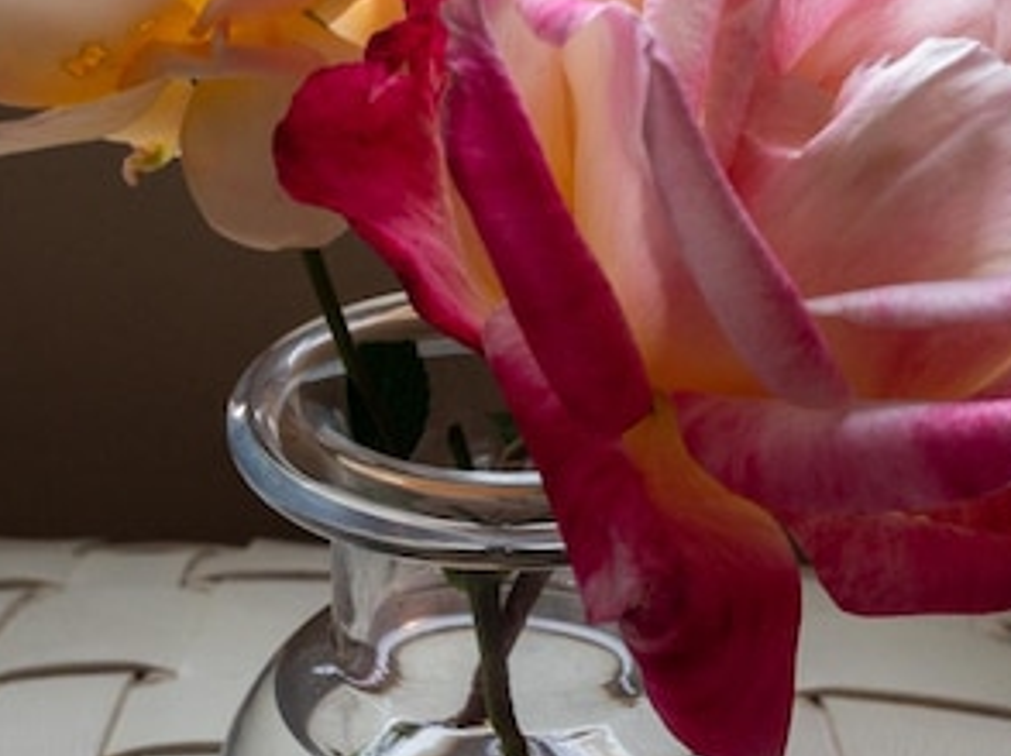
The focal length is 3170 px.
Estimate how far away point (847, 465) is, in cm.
36.2
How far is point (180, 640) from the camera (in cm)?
67.2
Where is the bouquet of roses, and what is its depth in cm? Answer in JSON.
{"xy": [634, 166], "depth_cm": 37.4}
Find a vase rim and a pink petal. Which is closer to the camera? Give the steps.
Vase rim: at (366, 475), depth ≈ 44.6 cm
Pink petal: at (919, 445), depth ≈ 35.8 cm
Compare the depths: 35.8 < 44.6
Closer: pink petal
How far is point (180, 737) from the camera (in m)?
0.633
